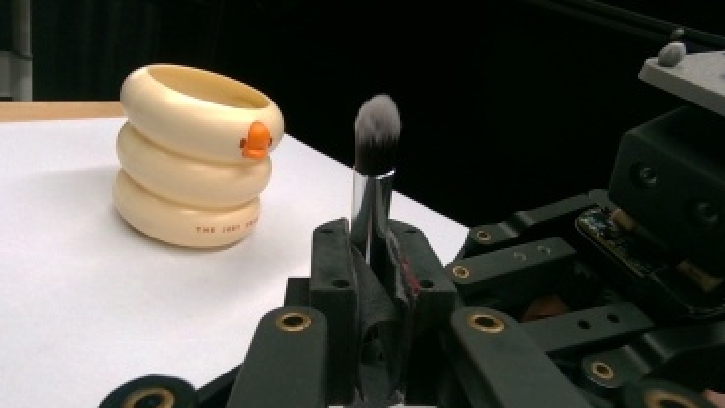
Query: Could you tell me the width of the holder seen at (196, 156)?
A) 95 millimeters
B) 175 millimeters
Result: A
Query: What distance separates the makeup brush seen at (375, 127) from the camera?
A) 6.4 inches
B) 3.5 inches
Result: B
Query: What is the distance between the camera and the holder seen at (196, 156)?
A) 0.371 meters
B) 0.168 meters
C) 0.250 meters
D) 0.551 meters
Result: C
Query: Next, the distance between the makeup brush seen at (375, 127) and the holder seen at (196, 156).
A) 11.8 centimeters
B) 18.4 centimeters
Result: B
